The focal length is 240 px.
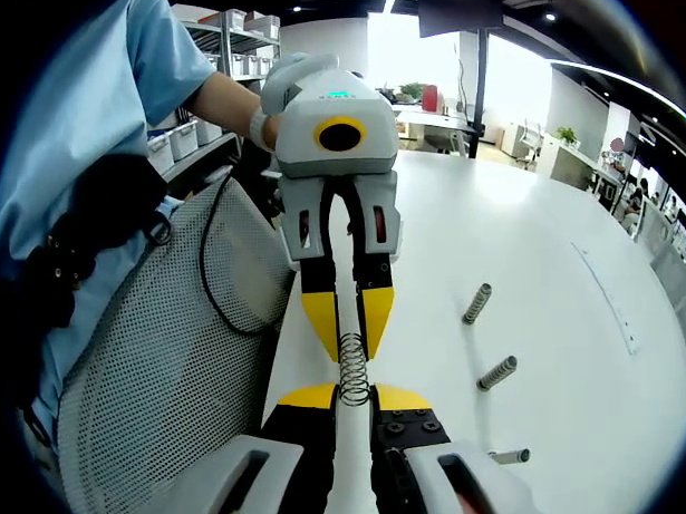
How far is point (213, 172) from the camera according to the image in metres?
1.83

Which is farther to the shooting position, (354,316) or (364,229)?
(354,316)

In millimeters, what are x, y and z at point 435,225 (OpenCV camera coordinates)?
(159, -55, 386)

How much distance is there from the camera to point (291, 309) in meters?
0.27

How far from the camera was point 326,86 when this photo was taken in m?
0.10

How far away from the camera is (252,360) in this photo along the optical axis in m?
0.23

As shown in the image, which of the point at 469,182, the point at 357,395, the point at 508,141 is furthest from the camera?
the point at 508,141

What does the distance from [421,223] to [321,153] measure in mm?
300

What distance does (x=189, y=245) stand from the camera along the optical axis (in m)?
0.21

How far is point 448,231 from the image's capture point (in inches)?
14.71

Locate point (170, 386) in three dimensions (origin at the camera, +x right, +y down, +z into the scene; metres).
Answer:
(-0.156, 0.112, 0.146)

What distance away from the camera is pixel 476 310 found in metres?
0.23

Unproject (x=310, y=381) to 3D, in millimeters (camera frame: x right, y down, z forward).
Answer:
(-32, 119, 204)

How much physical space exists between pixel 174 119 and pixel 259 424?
2.60 m

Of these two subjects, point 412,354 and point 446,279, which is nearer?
point 412,354

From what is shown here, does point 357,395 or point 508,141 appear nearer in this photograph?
point 357,395

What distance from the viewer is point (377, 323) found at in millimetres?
143

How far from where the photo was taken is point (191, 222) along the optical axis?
0.705ft

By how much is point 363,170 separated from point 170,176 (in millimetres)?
1499

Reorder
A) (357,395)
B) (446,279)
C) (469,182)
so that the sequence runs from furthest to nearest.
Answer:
1. (469,182)
2. (446,279)
3. (357,395)

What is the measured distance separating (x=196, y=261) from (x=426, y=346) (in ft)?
0.84

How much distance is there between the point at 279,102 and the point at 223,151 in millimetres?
2381

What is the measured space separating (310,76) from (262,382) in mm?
283
